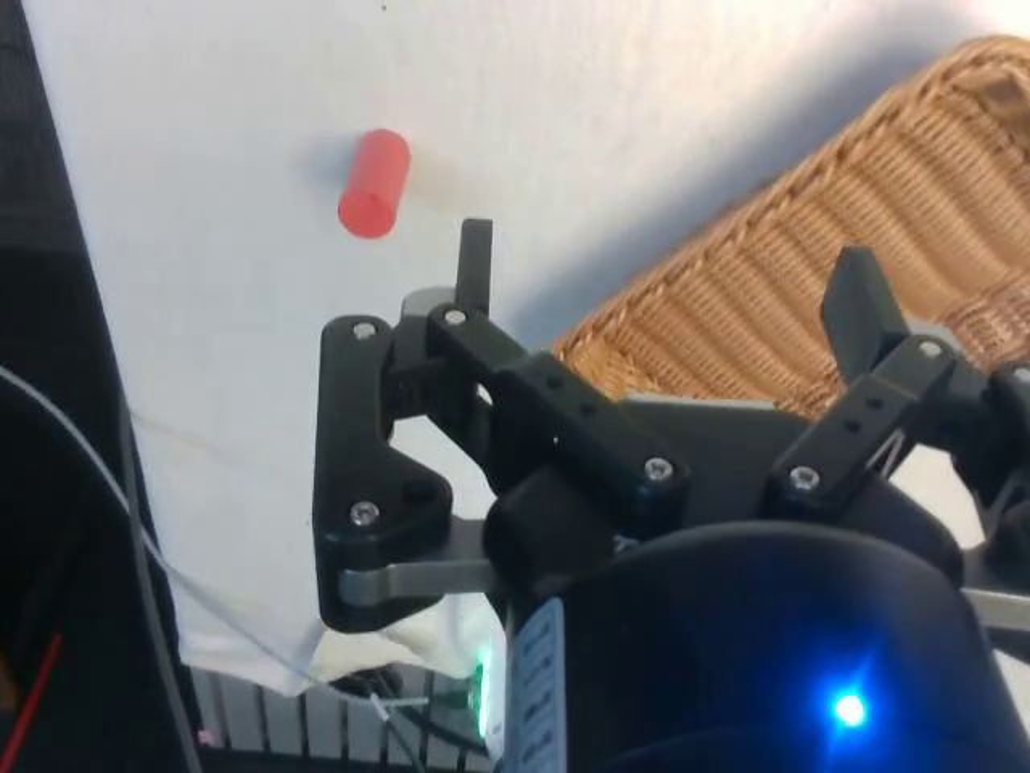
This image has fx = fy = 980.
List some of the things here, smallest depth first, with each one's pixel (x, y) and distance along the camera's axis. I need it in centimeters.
red cylinder: [369, 205]; 48.5 cm
brown wicker basket: [934, 177]; 52.3 cm

